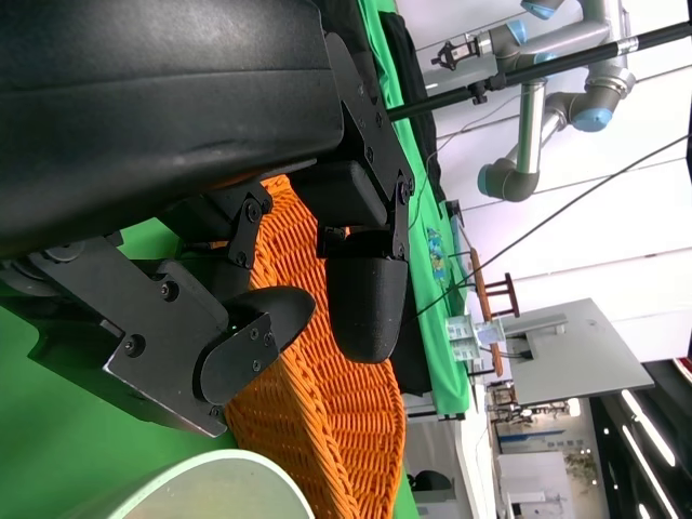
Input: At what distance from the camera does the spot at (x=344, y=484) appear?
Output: 0.28 metres
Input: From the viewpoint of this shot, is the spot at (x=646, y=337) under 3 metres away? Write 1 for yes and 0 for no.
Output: 1
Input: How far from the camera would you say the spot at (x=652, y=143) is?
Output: 1.77 metres
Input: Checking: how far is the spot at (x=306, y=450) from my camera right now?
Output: 0.28 metres
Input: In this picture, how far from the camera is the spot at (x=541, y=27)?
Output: 1.50 metres
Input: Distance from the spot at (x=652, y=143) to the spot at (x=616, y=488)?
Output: 4.75 metres
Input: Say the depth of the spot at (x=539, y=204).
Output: 1.98 metres
